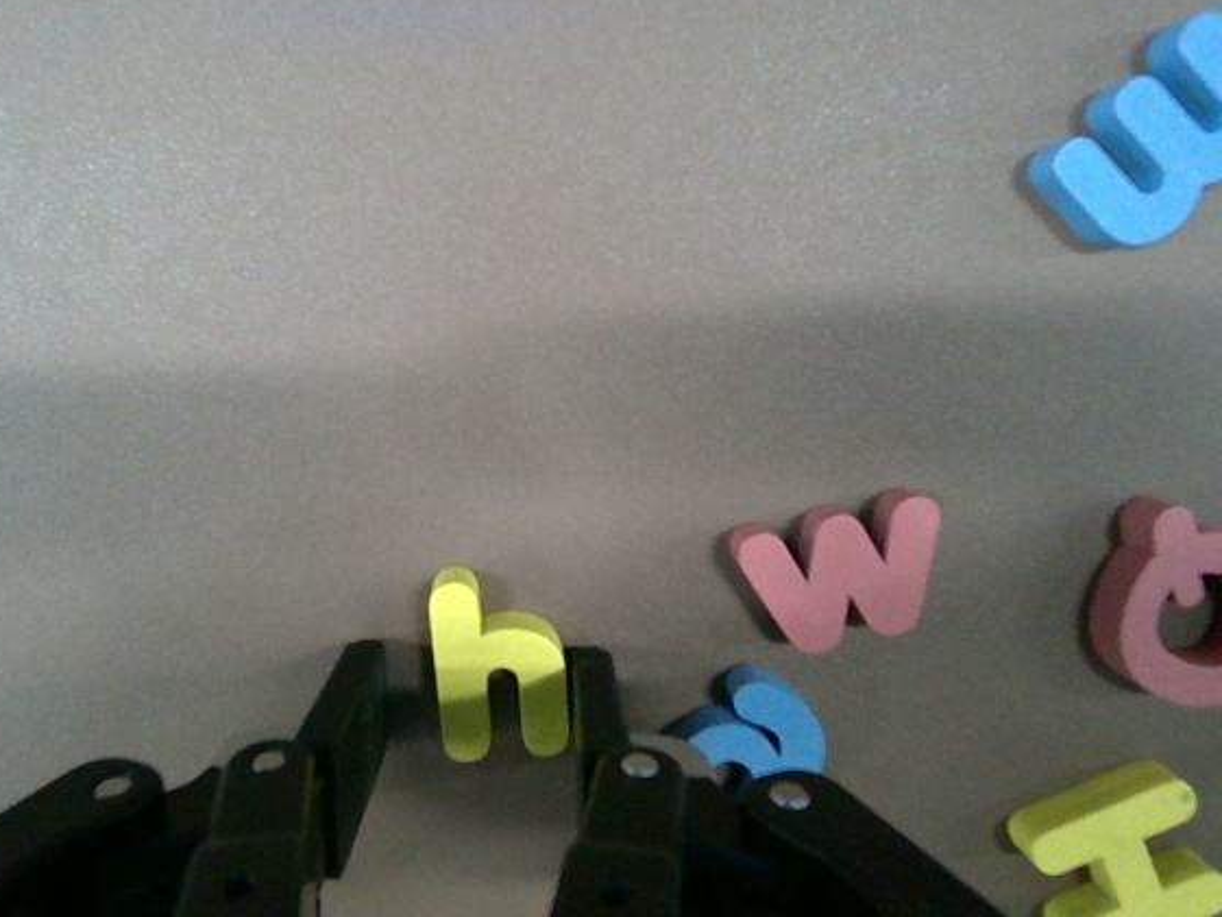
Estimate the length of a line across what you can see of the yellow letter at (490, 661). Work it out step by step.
Physical span ≈ 2.3 cm
Edges: (435, 666), (563, 656)
Apparent span = √((563 − 435)² + (666 − 656)²) = 128 px
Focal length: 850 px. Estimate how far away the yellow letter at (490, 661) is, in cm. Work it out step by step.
Distance from the camera = focal length × physical span / apparent span = 850 × 2.3 / 128 = 15.3 cm
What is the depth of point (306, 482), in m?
0.151
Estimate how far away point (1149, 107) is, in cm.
13.7
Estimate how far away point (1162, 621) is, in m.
0.158
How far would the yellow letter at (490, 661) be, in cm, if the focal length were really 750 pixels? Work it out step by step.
Distance from the camera = focal length × physical span / apparent span = 750 × 2.3 / 128 = 13.5 cm
